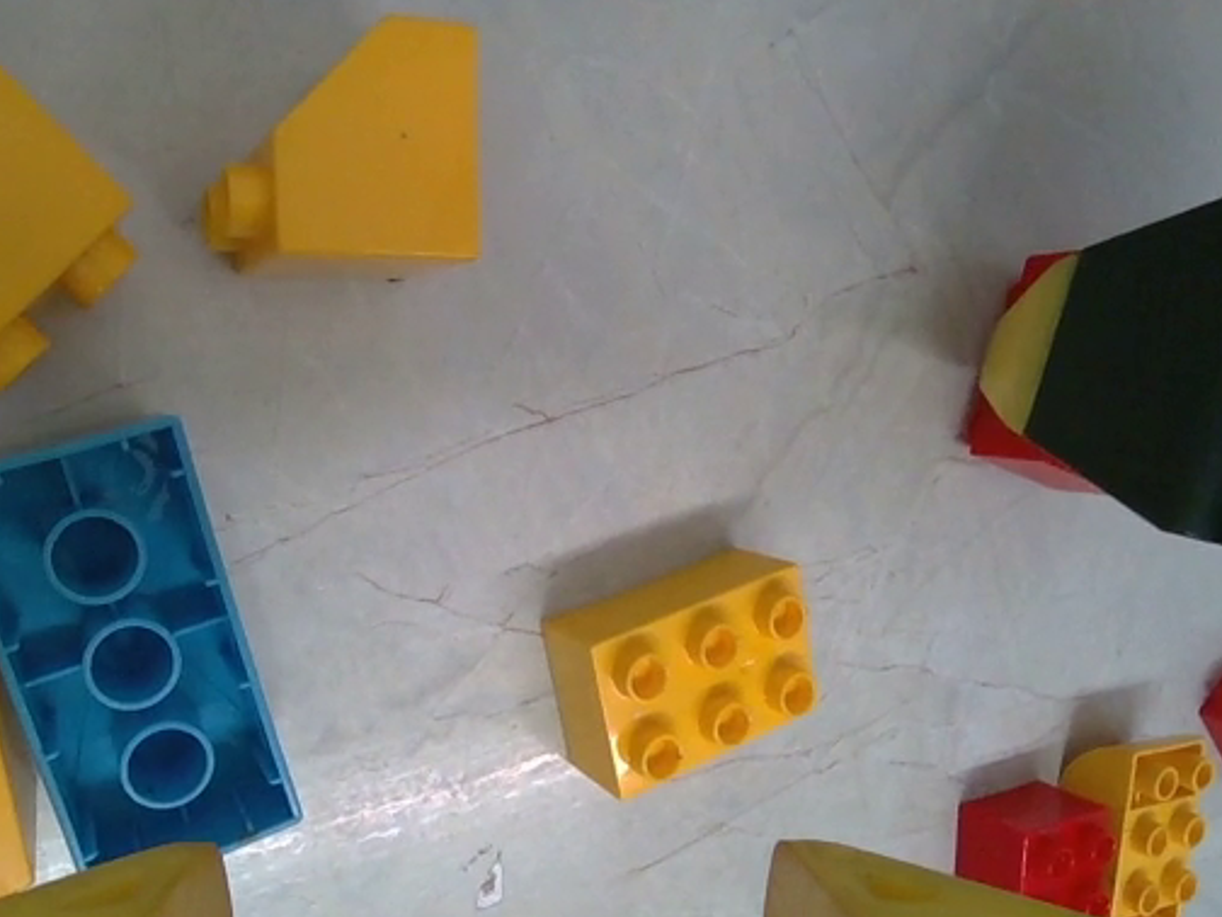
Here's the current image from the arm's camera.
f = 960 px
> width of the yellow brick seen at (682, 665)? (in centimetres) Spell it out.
three centimetres
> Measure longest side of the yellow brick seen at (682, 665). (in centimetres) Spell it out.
five centimetres
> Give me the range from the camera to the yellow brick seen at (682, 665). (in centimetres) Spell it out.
eighteen centimetres
